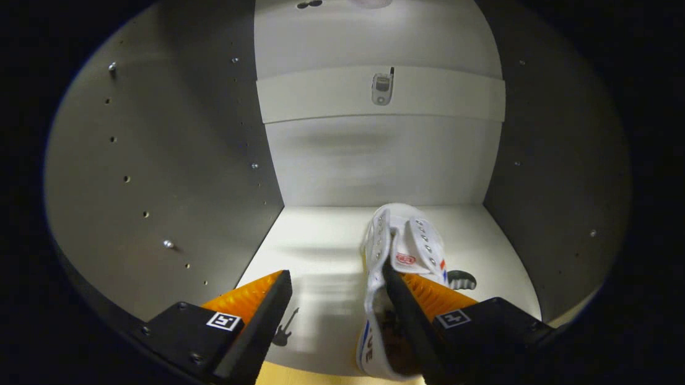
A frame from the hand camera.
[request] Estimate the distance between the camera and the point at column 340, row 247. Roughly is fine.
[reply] 10 inches
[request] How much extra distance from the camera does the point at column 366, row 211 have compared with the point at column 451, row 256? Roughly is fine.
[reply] 4 inches
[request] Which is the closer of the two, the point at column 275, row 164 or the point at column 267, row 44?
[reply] The point at column 267, row 44
